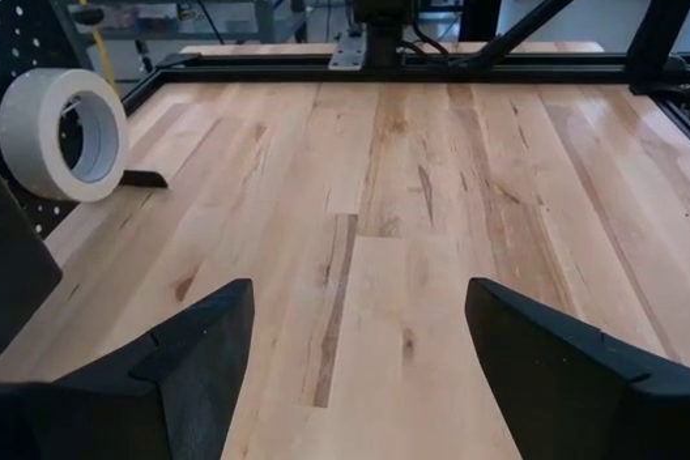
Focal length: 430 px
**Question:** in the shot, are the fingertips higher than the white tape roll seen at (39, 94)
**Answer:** No.

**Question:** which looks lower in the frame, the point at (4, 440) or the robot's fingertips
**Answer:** In the frame, the point at (4, 440) appears lower than the robot's fingertips.

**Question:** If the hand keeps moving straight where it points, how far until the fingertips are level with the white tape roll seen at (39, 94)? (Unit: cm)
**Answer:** 24.5 centimetres more.

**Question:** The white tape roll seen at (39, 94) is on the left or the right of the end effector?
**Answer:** Easy: left.

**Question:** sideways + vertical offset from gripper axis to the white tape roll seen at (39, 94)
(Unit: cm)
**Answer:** You'd move 23.4 centimetres to the left and 4.2 centimetres up.

